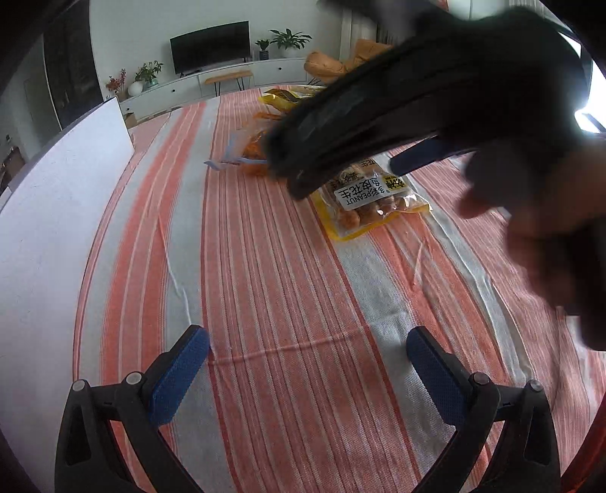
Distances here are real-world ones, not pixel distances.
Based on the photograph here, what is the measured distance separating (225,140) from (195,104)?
25.5 cm

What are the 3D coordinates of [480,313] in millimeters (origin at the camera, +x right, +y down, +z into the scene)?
(111, 33, 117)

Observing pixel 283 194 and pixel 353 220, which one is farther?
pixel 283 194

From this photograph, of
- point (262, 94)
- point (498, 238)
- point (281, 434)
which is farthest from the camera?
point (262, 94)

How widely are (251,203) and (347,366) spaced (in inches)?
5.18

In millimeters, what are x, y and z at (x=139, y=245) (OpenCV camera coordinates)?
(-128, -12, 146)

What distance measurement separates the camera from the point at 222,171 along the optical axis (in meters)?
0.20

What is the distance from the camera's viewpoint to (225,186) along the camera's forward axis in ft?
0.60

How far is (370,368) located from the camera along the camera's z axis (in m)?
0.10

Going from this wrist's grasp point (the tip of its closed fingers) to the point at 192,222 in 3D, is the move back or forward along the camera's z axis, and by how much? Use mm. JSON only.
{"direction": "forward", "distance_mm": 29}

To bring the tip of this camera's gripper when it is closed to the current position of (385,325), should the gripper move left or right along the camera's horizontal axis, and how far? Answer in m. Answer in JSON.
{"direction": "right", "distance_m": 0.042}

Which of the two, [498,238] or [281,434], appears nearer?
[281,434]

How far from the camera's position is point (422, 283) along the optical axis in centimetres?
13.1

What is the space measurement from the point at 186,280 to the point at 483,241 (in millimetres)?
225

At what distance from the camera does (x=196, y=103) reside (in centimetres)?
36.8

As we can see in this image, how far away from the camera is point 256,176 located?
7.52 inches

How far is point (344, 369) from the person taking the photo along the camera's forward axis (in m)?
0.10

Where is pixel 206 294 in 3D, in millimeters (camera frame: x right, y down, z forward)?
(-57, 19, 125)

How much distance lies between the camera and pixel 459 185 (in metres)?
0.20

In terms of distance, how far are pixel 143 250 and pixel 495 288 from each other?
10.21 inches

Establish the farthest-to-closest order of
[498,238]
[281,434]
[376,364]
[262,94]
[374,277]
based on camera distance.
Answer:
[262,94] → [498,238] → [374,277] → [376,364] → [281,434]

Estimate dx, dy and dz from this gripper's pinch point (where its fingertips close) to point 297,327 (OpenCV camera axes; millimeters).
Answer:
(-5, -1, -15)

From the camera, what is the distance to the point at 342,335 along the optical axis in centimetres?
11.3

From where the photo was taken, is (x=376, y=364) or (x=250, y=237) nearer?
(x=376, y=364)

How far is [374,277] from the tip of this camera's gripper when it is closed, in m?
0.05

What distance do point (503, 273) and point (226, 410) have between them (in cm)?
20.6

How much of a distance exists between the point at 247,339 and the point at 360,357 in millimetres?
57
